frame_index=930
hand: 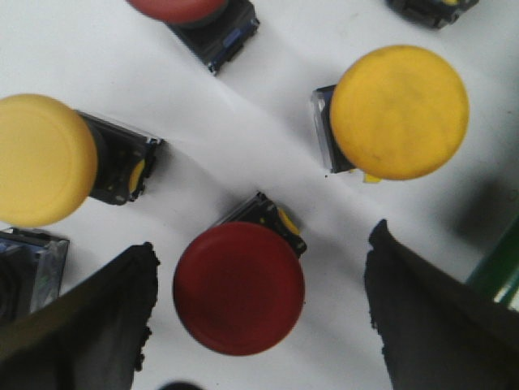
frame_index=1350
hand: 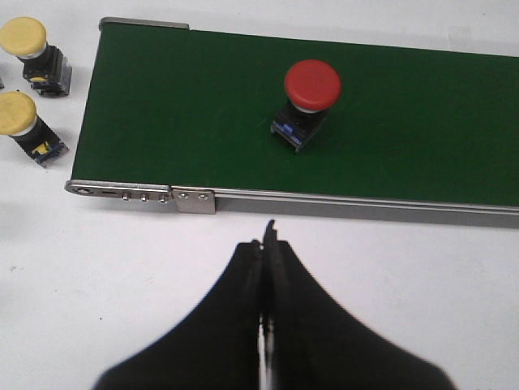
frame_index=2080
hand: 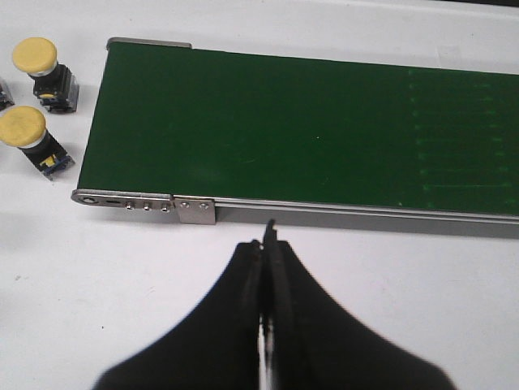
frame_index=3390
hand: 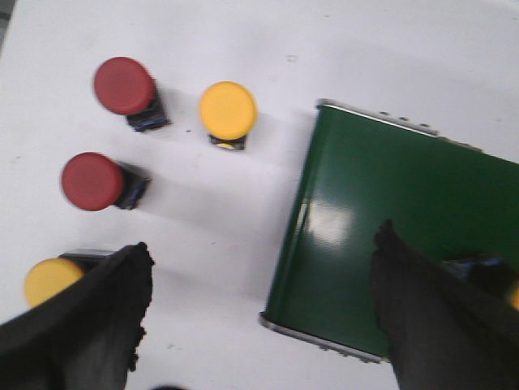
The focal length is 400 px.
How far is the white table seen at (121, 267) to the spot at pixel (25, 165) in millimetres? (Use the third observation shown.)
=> 145 millimetres.
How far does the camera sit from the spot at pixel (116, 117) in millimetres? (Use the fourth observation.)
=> 333 millimetres.
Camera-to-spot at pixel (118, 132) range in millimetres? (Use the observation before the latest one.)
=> 344 millimetres.
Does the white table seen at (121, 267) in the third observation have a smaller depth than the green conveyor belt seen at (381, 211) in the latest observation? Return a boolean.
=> False
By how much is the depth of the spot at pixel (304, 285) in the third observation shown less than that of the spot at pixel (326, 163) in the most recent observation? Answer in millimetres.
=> 184 millimetres.
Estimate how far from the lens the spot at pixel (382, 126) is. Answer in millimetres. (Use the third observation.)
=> 365 millimetres.
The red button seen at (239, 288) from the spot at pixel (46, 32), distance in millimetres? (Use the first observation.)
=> 154 millimetres.
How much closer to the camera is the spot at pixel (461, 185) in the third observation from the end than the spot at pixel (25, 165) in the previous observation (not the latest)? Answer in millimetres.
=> 68 millimetres.
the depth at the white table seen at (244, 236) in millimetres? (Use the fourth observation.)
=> 331 millimetres.
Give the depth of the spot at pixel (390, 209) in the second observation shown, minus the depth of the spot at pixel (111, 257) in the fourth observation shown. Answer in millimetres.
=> 285 millimetres.
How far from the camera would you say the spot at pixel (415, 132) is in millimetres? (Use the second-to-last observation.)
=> 366 millimetres.
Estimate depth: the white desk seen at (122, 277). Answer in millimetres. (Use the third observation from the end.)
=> 353 millimetres.
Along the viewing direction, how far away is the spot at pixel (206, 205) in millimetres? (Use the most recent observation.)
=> 331 millimetres.
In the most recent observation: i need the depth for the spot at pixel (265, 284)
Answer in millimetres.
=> 330 millimetres.
